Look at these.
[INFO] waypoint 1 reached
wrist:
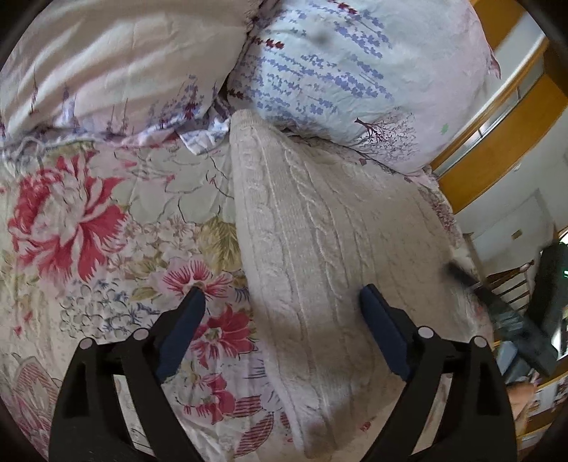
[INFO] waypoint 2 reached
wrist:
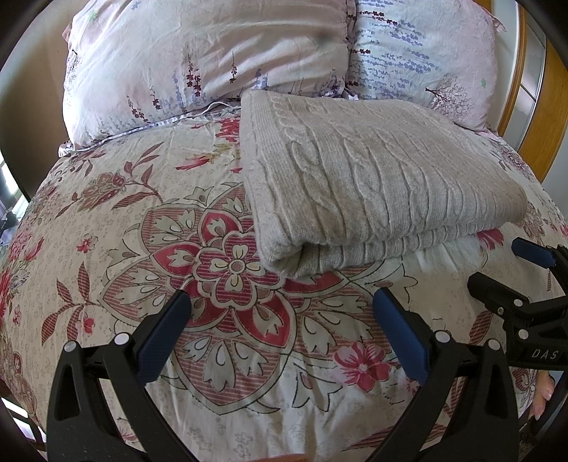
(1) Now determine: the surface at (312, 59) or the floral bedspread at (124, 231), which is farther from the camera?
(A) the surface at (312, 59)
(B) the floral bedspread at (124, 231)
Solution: A
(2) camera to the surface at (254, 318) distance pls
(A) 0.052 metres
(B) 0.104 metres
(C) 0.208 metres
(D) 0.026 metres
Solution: B
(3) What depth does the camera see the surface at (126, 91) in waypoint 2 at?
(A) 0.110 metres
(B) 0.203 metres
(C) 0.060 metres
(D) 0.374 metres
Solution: B
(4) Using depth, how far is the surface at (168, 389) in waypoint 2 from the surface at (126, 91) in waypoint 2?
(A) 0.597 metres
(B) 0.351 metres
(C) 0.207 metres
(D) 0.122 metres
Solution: B
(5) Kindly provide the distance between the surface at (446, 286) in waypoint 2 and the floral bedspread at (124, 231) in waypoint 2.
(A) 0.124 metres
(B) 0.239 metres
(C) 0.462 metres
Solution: B
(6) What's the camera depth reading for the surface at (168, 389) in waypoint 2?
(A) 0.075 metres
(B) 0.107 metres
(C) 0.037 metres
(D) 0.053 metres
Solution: A
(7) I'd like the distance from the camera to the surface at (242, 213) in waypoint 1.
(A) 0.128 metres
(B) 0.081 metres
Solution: A
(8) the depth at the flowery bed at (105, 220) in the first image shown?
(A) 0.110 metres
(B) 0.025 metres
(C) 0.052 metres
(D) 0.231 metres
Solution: A
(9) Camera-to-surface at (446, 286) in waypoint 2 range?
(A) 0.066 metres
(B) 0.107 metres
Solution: B
